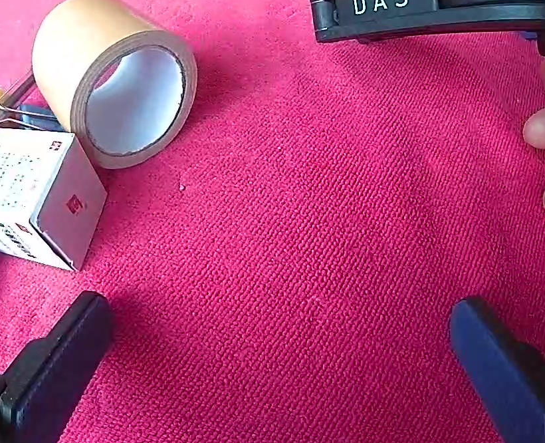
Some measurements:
additional distance pixel (x=436, y=56) beyond pixel (x=69, y=6): 56mm
closer to viewer pixel (x=337, y=87) vs pixel (x=62, y=202): Pixel (x=62, y=202)
pixel (x=436, y=56) distance from pixel (x=470, y=148): 60mm
depth of pixel (x=526, y=221): 127mm
pixel (x=518, y=115) distance from lens: 155mm
pixel (x=470, y=148) distance from lens: 145mm
pixel (x=337, y=87) distance from pixel (x=62, y=202): 116mm
